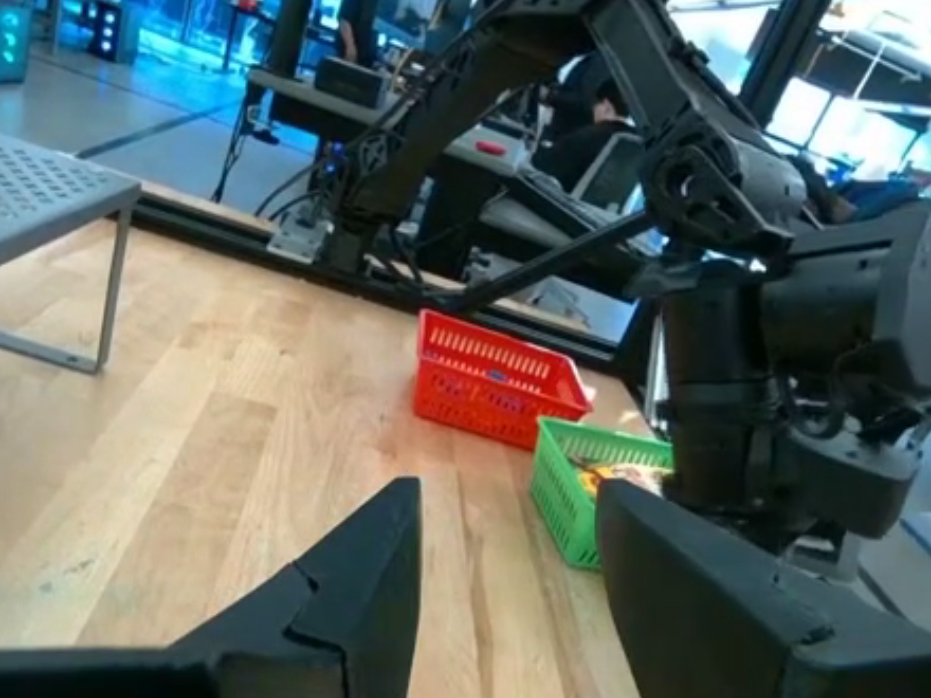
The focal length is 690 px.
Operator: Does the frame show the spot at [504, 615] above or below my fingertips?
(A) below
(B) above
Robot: (A) below
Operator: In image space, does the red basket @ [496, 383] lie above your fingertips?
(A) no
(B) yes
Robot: (B) yes
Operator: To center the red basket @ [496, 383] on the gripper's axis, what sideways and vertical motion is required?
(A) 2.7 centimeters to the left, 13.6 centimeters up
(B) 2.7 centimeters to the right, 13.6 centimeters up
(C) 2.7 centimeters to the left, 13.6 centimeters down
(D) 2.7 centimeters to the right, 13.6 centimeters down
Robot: (D) 2.7 centimeters to the right, 13.6 centimeters down
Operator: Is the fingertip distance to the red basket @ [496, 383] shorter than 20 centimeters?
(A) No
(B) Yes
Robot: (A) No
